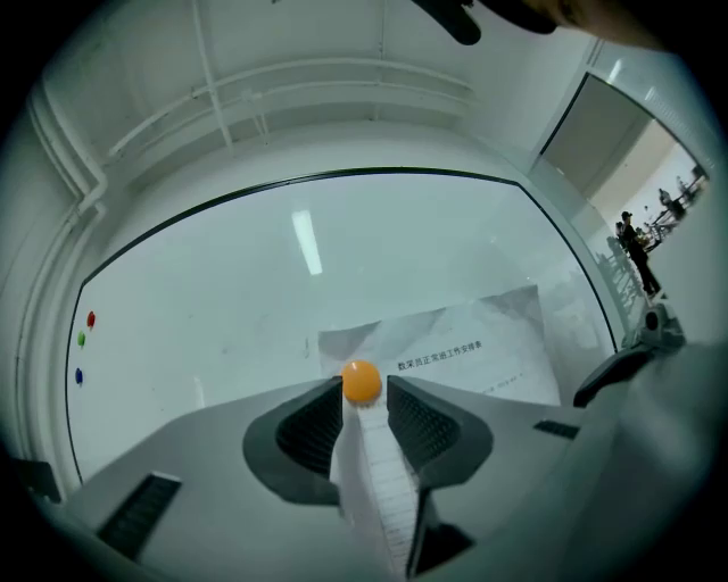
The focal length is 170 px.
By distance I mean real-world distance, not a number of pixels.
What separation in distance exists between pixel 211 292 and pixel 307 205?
0.147 m

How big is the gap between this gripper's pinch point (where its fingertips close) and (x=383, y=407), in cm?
3.2

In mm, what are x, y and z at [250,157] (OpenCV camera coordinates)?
(-737, -863, 817)

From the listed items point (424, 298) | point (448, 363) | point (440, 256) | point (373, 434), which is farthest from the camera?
point (440, 256)

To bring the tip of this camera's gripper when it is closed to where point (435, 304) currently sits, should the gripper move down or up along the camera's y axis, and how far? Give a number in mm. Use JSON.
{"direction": "up", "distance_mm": 42}

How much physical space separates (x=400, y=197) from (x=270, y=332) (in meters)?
0.222

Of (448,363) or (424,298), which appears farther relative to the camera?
(424,298)

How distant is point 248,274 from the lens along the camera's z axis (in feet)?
0.486

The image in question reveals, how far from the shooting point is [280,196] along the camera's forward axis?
0.200 metres

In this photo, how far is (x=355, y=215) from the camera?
0.190 meters

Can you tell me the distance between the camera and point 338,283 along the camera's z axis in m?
0.151

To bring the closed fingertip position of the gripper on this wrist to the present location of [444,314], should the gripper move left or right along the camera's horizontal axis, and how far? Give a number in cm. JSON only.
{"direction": "right", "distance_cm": 6.2}

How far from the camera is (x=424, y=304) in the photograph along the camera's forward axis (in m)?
0.147

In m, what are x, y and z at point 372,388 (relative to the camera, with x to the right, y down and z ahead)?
(0.005, 0.070, 0.114)

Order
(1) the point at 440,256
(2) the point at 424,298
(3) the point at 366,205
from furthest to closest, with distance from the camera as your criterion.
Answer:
(3) the point at 366,205, (1) the point at 440,256, (2) the point at 424,298

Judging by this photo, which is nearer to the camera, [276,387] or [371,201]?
[276,387]

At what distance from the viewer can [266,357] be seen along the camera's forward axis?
119 millimetres

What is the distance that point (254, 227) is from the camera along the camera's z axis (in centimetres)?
17.3

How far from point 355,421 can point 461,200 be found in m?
0.307

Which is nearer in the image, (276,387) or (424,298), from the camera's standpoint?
(276,387)

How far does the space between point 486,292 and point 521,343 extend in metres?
0.065

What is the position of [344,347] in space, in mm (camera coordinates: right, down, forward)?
(-16, 43, 127)

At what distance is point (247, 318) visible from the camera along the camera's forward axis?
0.130m

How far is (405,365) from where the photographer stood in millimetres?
123

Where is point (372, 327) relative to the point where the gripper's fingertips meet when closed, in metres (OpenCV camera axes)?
(-0.002, -0.024, 0.025)

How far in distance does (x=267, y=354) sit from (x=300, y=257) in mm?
93

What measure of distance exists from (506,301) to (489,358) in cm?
7.1
